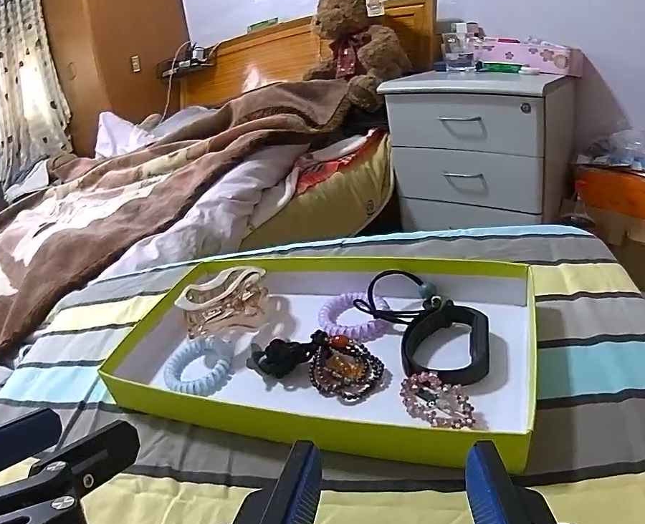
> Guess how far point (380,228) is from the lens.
Seen from the camera, point (380,228) lies at a depth of 1.26 meters.
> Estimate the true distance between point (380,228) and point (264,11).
The distance separating point (380,228) and point (264,11) is roughly 1.24 meters.
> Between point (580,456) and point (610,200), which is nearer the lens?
Comparing point (610,200) with point (580,456), the nearer to the camera is point (580,456).
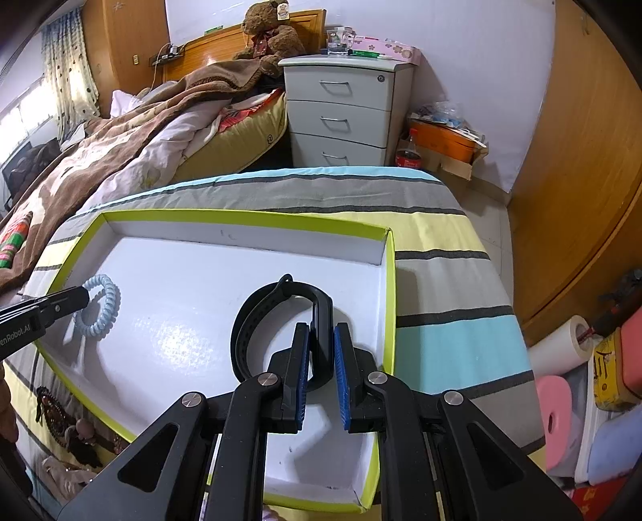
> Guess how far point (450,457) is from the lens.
Seen from the camera, point (450,457) lies at a depth of 0.05 meters.
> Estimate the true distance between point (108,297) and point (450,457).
The distance separating point (108,297) and point (450,457) is roughly 0.23 meters.
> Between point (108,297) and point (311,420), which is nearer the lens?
Comparing point (311,420) with point (108,297), the nearer to the camera is point (311,420).
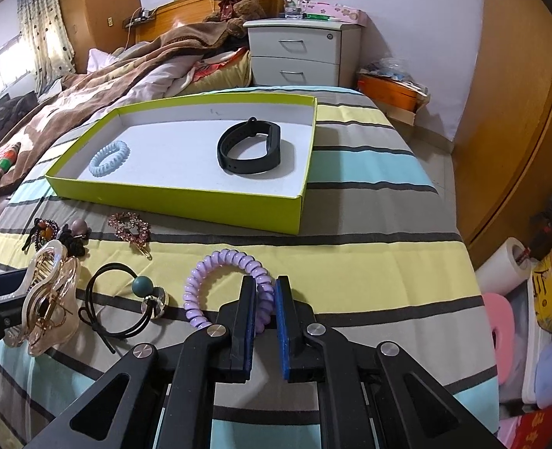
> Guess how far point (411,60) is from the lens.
Seen from the camera, point (411,60) lies at a depth of 0.85 meters.
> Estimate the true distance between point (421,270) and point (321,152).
The distance separating point (421,270) and point (321,152) is roughly 0.13 meters.
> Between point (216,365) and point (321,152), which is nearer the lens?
Comparing point (321,152) with point (216,365), the nearer to the camera is point (216,365).
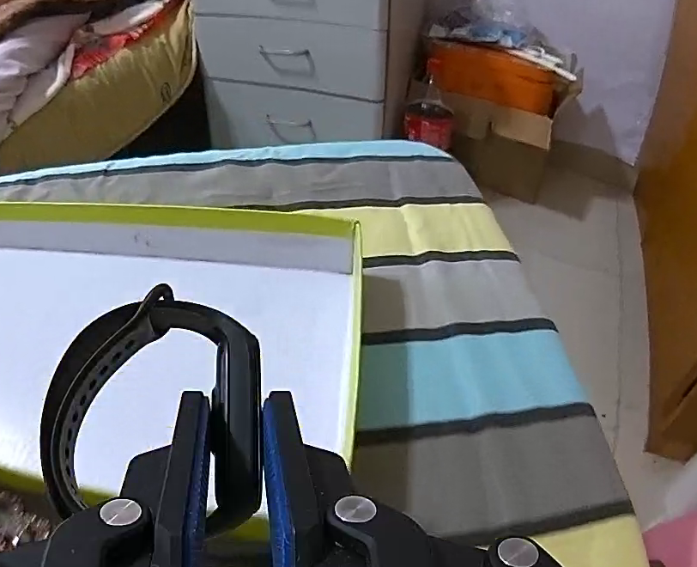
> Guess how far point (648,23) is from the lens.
Seen from the camera, point (648,23) lies at a depth of 1.02 meters.
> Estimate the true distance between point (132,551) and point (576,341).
The distance separating point (132,551) and point (576,341) is roughly 0.97 meters.
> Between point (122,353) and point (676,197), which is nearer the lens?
Comparing point (676,197) with point (122,353), the nearer to the camera is point (122,353).
